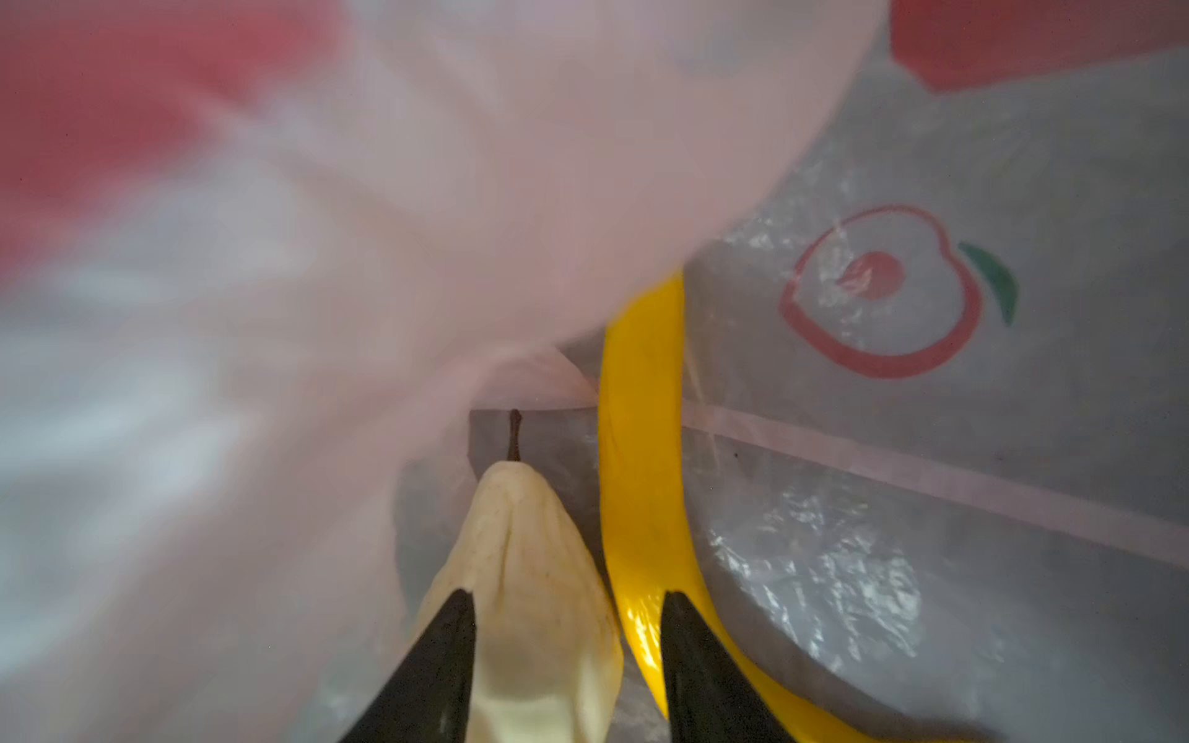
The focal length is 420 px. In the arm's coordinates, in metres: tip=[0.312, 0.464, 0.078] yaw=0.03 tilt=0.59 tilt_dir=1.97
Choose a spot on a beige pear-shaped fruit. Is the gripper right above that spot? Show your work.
Beige pear-shaped fruit: at (547, 641)
Going straight down, the gripper lands at: (603, 557)
Gap right in the image ≈ -0.009 m
Gap up in the image ≈ -0.013 m
Image right, in the arm's axes = (cos(yaw), sin(yaw)) = (cos(0.03), sin(0.03)) = (1.000, 0.030)
Image up, in the arm's axes = (-sin(yaw), cos(yaw)) = (-0.030, 1.000)
Move = gap right × image right + gap up × image up = -0.009 × (1.000, 0.030) + (-0.013) × (-0.030, 1.000) = (-0.009, -0.013) m
New position = tip + move = (0.312, 0.464) + (-0.009, -0.013) = (0.303, 0.451) m
Length of the move = √((-0.009)² + (-0.013)²) = 0.016 m
Lined up (within 0.02 m)? 0.016 < 0.02, so yes
